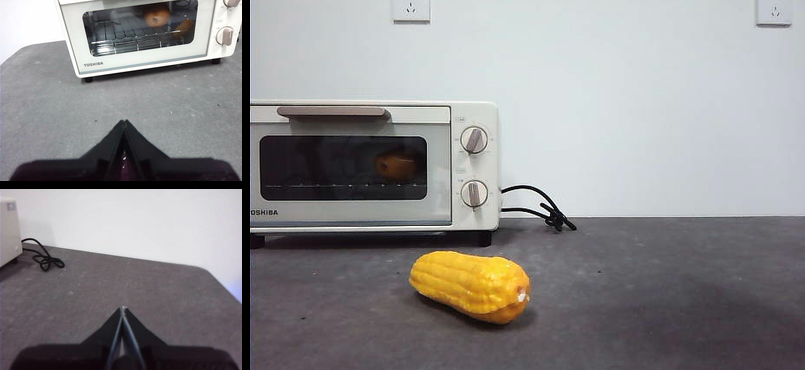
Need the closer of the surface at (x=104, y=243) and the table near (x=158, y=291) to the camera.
the table near (x=158, y=291)
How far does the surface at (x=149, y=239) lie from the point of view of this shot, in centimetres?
78.4 cm
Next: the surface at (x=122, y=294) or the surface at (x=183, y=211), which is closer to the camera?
the surface at (x=122, y=294)
